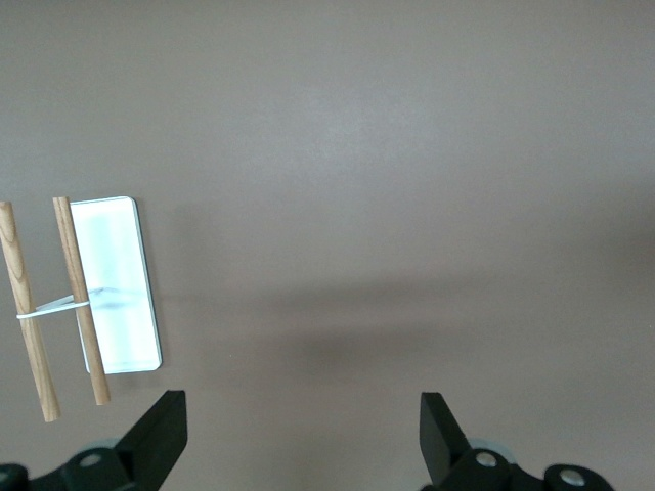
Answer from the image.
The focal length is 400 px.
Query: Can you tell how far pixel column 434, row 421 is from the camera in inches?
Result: Approx. 5.0 inches
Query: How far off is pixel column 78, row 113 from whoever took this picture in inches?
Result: Approx. 20.1 inches
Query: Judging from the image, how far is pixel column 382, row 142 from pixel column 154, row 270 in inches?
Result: Approx. 13.7 inches
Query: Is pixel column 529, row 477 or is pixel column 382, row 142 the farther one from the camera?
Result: Pixel column 382, row 142
